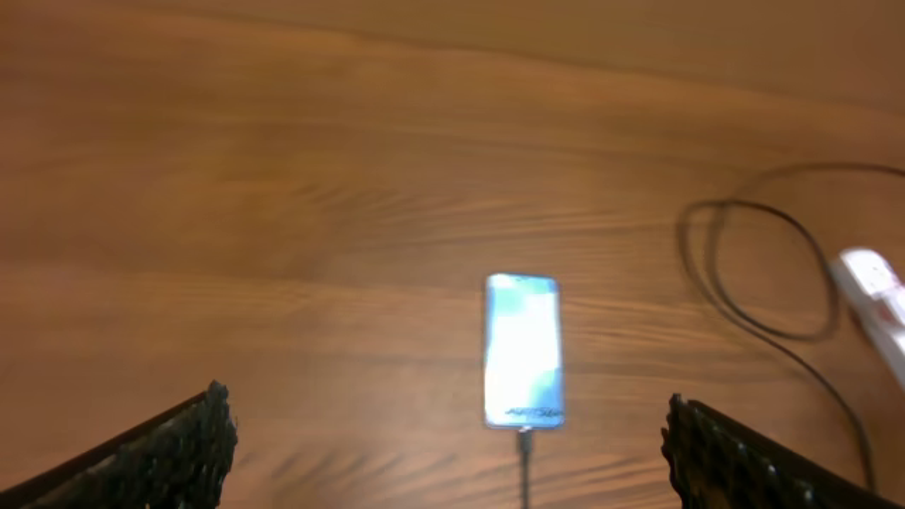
> 6 cm wide hole, the phone pass or not
A) No
B) Yes
A
> Roughly how long would you say the phone is?
A) 1.6 cm
B) 15.8 cm
C) 7.3 cm
D) 3.4 cm
B
